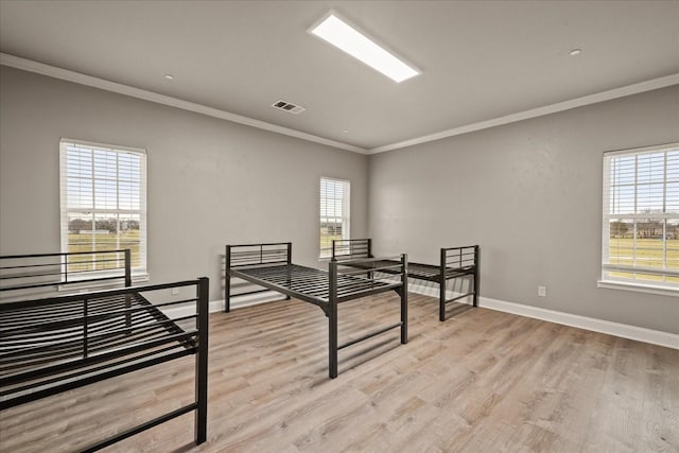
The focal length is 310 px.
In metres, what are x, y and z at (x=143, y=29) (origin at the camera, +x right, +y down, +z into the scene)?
(-1.51, -1.52, 2.39)

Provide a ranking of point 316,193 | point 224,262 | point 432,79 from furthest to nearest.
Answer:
point 316,193, point 224,262, point 432,79

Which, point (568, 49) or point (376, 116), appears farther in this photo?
point (376, 116)

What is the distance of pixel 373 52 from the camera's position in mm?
2682

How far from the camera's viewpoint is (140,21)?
7.55 ft

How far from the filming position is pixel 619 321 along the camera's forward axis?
133 inches

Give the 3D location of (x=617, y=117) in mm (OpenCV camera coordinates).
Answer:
(3044, -1194, 3389)

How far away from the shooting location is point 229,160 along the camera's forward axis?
14.0 feet

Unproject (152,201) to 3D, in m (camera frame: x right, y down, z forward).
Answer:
(-2.19, -0.30, 3.62)

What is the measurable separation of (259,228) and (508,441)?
3.73 m

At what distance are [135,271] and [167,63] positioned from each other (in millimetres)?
2240

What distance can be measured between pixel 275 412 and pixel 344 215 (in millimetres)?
4096

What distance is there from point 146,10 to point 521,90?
3.57 m

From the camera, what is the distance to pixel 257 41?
2541 millimetres

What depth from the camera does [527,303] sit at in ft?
13.3

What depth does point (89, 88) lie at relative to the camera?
127 inches

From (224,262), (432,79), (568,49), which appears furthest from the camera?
(224,262)

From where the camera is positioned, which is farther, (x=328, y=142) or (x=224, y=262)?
(x=328, y=142)

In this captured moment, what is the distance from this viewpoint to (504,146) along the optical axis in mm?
4277

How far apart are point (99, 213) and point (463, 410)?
3885 millimetres

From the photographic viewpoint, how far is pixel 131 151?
3500 millimetres

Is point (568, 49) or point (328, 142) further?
point (328, 142)

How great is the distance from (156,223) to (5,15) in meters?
2.07
